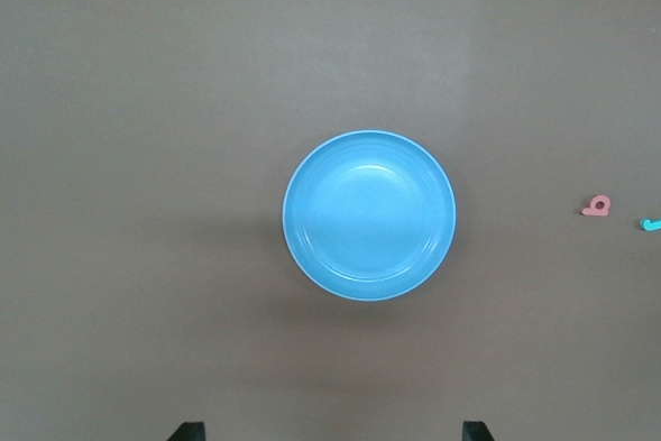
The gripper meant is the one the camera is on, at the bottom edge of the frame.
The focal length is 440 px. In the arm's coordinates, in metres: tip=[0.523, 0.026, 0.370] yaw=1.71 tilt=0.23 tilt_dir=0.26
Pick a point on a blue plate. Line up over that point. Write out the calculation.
Blue plate: pixel (370, 216)
Where the gripper would land: (344, 222)
Error right in the picture ≈ 0.031 m
Error up in the picture ≈ 0.007 m
Picture right, in the arm's axes = (cos(yaw), sin(yaw)) = (cos(1.71), sin(1.71)) = (-0.139, 0.990)
Picture up, in the arm's axes = (-sin(yaw), cos(yaw)) = (-0.990, -0.139)
Move = error right × picture right + error up × picture up = 0.031 × (-0.139, 0.990) + 0.007 × (-0.990, -0.139) = (-0.011, 0.030) m
Goal = tip + move = (0.523, 0.026) + (-0.011, 0.030) = (0.512, 0.056) m
Distance to move = √((-0.011)² + 0.030²) = 0.032 m
Lined up before moving (within 0.02 m)? 0.032 ≥ 0.02, so no
